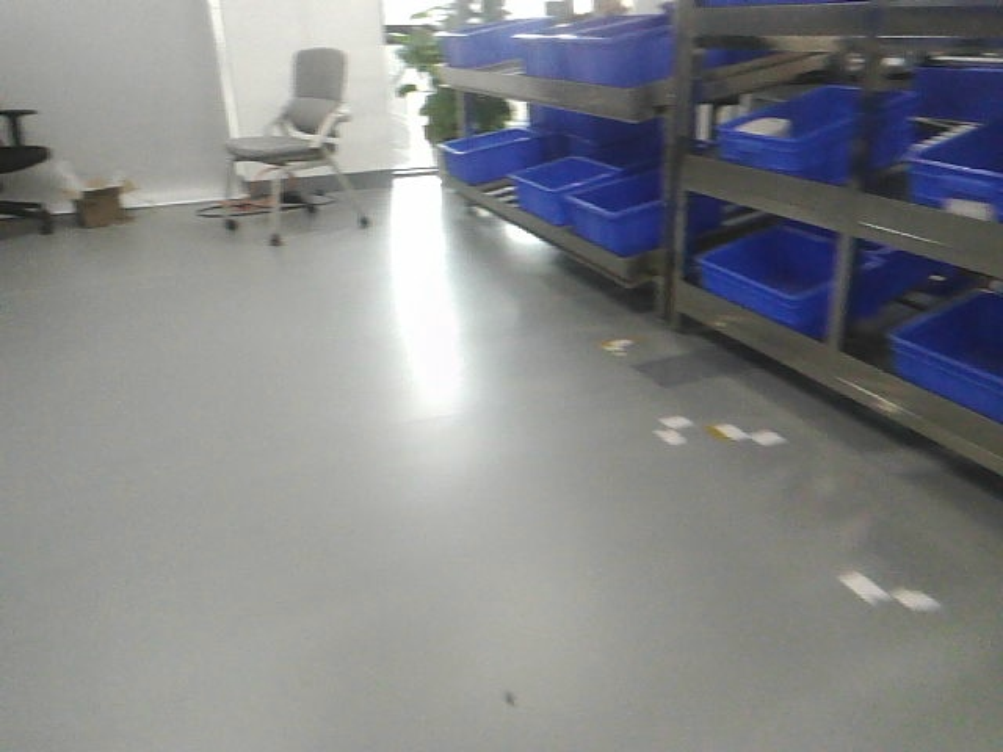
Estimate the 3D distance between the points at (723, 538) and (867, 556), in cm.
26.8
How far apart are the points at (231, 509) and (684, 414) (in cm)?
112.3
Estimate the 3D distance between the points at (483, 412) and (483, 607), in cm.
76.4
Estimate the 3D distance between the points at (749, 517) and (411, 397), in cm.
99.2
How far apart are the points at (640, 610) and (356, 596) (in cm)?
52.2
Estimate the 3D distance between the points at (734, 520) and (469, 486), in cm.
59.2
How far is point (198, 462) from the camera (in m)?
1.920
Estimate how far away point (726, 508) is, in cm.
166.1
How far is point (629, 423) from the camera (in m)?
1.985
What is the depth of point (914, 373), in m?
1.665
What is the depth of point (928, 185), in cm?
162.8
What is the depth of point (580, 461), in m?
1.859
